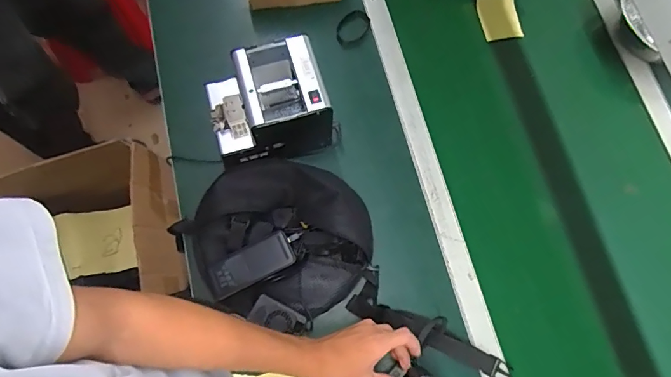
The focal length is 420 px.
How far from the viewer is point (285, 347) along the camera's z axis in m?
0.485

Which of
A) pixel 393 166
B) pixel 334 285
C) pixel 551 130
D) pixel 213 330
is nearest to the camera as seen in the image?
pixel 213 330

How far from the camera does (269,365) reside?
0.476 meters

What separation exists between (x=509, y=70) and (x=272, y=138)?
0.488 m

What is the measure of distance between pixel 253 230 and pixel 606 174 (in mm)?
728

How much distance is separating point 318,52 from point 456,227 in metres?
0.392

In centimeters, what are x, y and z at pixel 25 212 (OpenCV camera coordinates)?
(-23.0, 1.8, 31.5)

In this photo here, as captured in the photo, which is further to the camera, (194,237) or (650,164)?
(650,164)

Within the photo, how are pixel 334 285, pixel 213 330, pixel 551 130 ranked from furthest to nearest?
pixel 551 130, pixel 334 285, pixel 213 330

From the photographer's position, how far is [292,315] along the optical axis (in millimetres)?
600

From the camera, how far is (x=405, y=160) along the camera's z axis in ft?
2.402

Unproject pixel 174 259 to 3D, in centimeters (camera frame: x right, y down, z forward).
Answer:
(-31.2, 13.7, 82.3)

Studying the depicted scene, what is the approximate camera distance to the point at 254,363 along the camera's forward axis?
0.471m

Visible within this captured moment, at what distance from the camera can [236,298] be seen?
610 mm

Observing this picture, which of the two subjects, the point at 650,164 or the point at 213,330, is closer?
the point at 213,330

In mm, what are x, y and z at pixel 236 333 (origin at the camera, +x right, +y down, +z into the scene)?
(-108, 158, 462)

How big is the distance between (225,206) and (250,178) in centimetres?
5.8

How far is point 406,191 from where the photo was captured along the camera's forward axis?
2.353 ft

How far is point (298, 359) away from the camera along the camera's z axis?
0.486 meters

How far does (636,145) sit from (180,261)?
927mm

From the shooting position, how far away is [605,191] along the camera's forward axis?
2.905ft

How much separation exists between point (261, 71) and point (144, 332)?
41.9 cm
